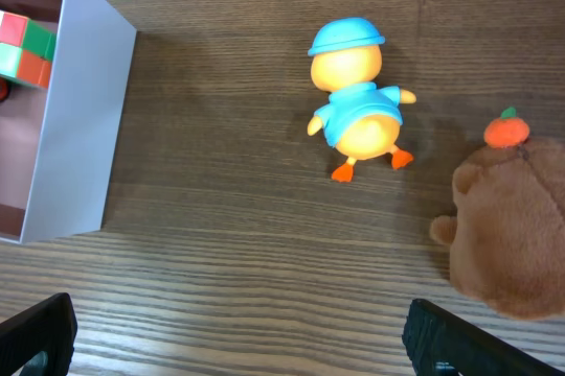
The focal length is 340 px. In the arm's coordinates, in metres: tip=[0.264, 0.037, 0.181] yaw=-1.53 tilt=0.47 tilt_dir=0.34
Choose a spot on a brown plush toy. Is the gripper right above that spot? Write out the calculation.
Brown plush toy: at (513, 235)
Going straight down, the gripper lands at: (281, 233)
Offset right in the image ≈ 0.138 m
Offset up in the image ≈ 0.010 m
Image right, in the arm's axes = (cos(yaw), sin(yaw)) = (cos(-1.53), sin(-1.53)) = (0.041, -0.999)
Image up, in the arm's axes = (-sin(yaw), cos(yaw)) = (0.999, 0.041)
Move = offset right · image right + offset up · image up = 0.138 · (0.041, -0.999) + 0.010 · (0.999, 0.041) = (0.016, -0.137) m
Target = tip + move = (0.264, 0.037) + (0.016, -0.137) = (0.280, -0.100) m
Length of the move = √(0.016² + (-0.137)²) = 0.138 m
Lined up (within 0.02 m)? 0.138 ≥ 0.02, so no
